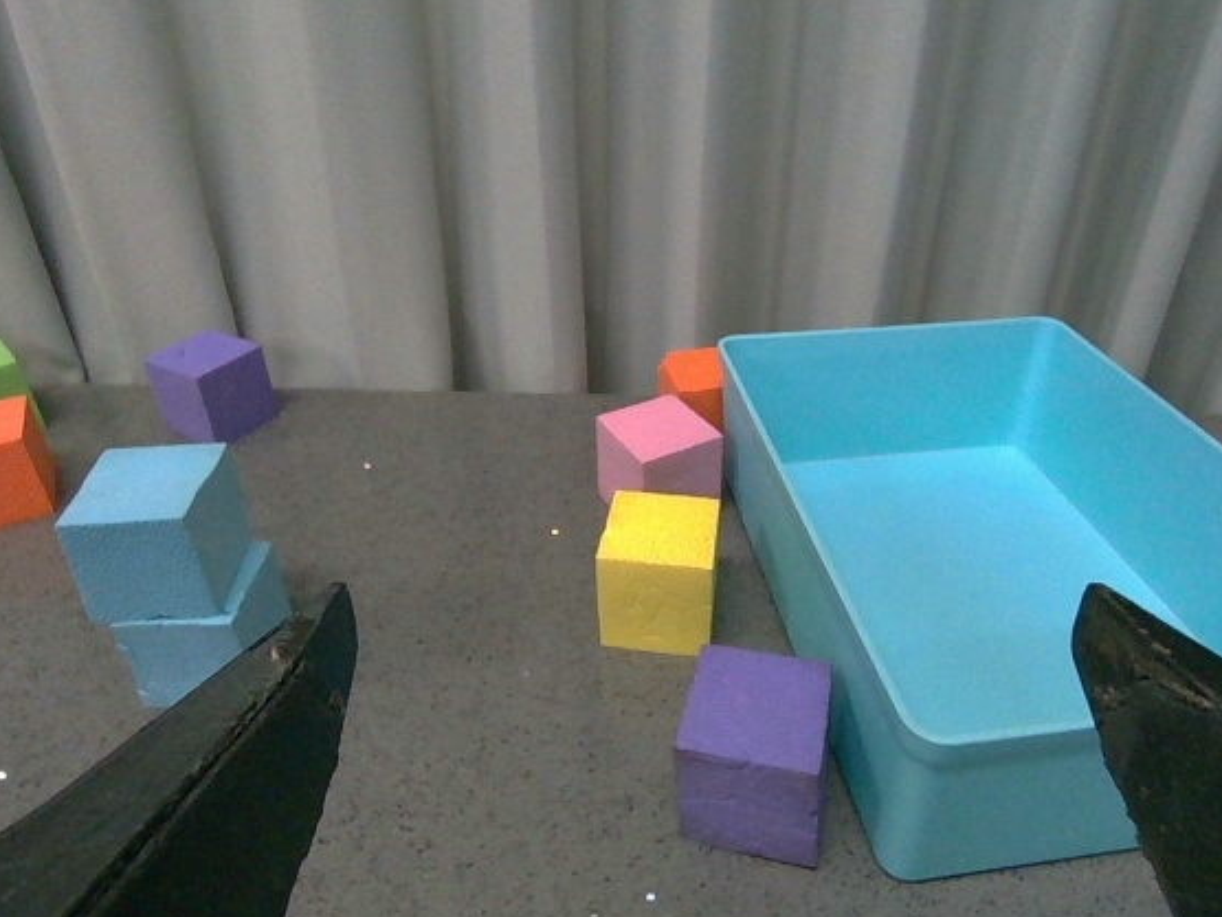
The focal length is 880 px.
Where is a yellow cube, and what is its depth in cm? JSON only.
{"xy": [656, 559], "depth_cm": 43.7}
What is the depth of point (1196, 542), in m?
0.467
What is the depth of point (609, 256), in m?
0.708
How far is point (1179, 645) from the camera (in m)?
0.086
